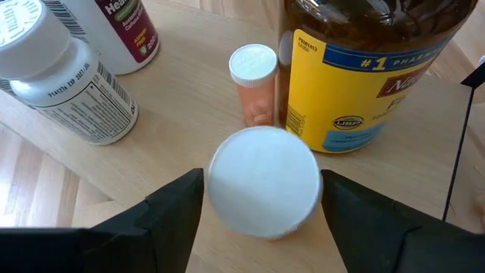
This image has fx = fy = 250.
If the small orange bottle at column 253, row 61 were shoved straight toward the white cap at column 34, row 34, which way would it slide in the camera's view, left or right?
left

If the arm swaps the places of the white cap at column 34, row 34 and the small orange bottle at column 253, row 61, which way does the small orange bottle at column 253, row 61 travel in the image, left or right?
left

